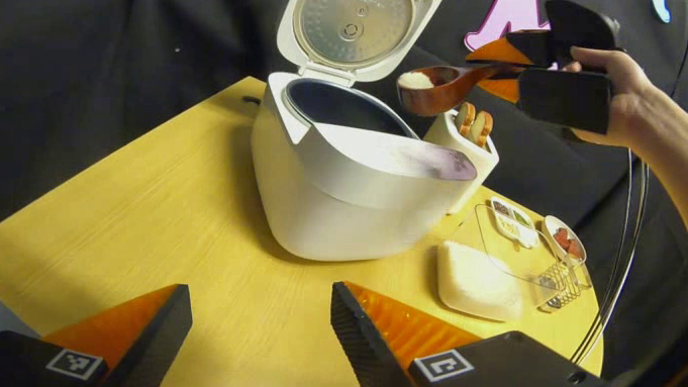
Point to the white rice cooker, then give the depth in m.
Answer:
(352, 183), 0.294 m

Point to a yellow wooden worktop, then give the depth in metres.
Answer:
(175,218), 0.349 metres

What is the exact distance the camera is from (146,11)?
0.604 m

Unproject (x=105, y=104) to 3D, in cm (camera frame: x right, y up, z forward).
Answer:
(-67.1, 27.4, 70.2)

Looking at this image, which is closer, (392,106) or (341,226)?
(341,226)

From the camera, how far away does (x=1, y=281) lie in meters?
0.162

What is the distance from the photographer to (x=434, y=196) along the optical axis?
1.138 ft

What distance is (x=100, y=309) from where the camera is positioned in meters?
0.218

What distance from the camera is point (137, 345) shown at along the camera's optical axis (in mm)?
86

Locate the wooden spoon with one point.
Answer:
(437,87)

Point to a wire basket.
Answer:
(559, 284)

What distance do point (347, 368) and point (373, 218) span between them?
0.619 feet

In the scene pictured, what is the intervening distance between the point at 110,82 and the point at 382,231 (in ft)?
2.769

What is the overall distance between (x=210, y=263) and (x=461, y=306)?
1.162ft

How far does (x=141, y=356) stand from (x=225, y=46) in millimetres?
850

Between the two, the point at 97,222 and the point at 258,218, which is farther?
the point at 258,218

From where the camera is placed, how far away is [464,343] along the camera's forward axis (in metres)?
0.104

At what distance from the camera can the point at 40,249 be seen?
0.706ft

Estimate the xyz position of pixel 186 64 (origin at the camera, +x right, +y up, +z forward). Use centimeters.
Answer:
(-42.7, 40.6, 74.9)

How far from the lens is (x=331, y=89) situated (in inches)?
19.68

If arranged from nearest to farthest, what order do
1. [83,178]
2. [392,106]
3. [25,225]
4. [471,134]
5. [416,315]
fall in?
[416,315] < [25,225] < [83,178] < [471,134] < [392,106]
